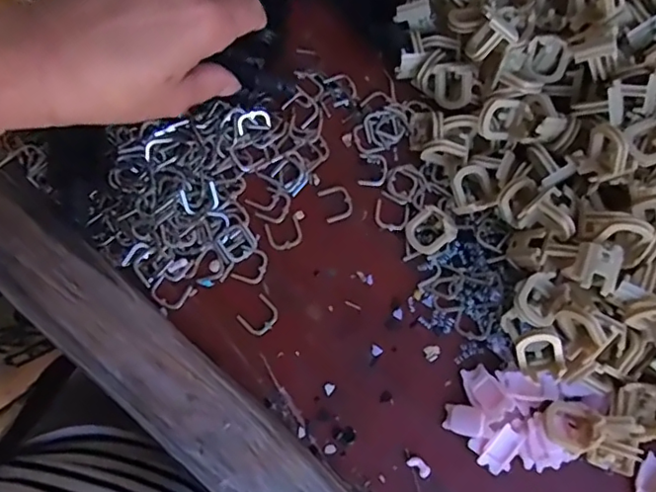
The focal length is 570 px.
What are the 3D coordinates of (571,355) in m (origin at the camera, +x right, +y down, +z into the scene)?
(0.117, 0.053, 0.275)

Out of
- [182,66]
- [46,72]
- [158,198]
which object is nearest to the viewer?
[46,72]

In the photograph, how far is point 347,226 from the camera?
31.5 cm

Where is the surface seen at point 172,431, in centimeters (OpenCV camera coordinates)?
(-7.5, 8.9, 27.4)

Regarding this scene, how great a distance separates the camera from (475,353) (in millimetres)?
295

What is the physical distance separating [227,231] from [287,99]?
0.278ft

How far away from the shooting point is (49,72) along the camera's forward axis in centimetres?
22.3

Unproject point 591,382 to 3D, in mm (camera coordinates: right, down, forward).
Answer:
(130, 67, 281)

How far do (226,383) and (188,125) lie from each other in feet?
0.461

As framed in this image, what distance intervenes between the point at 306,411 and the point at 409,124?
0.547 ft

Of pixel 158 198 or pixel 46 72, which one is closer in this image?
pixel 46 72

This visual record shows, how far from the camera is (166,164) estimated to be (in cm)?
31.1

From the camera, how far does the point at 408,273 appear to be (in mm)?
308

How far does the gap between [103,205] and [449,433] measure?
0.218 m

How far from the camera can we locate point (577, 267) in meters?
0.265

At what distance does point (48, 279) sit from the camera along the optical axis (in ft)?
0.955

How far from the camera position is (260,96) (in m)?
0.326

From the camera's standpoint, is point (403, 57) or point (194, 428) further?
point (403, 57)

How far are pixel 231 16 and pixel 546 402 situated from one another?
0.772ft

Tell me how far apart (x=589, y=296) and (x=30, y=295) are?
0.278m

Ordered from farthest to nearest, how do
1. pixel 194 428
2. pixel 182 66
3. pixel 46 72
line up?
pixel 194 428
pixel 182 66
pixel 46 72

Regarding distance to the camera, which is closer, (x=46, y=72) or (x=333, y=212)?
(x=46, y=72)

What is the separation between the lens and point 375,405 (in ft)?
0.956
